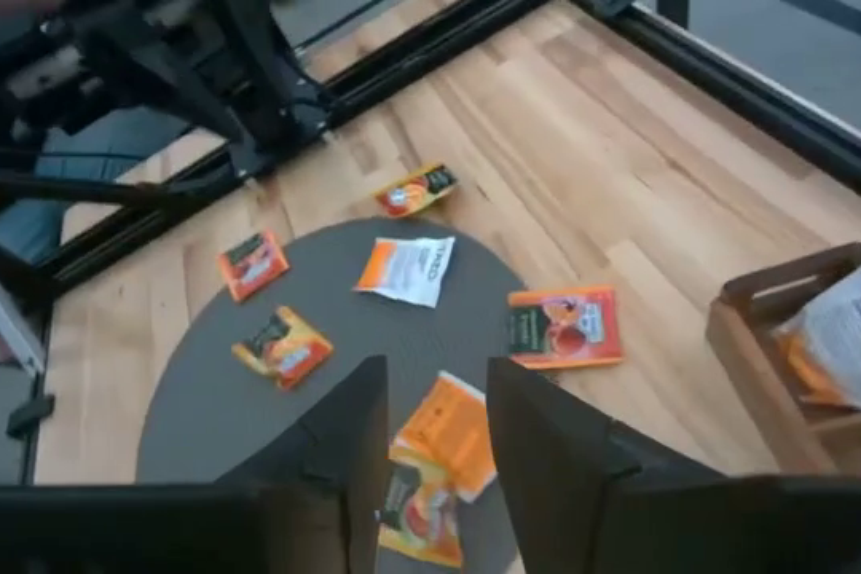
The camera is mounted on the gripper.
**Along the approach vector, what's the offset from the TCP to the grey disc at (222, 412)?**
Roughly 29.1 cm

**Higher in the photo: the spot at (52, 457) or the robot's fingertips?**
The robot's fingertips

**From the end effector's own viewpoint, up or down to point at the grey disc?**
Down

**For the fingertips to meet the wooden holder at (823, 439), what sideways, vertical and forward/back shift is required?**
Right 20.3 cm; down 10.3 cm; forward 11.6 cm

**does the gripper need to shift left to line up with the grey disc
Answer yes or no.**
Yes

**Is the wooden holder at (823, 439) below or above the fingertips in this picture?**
Below

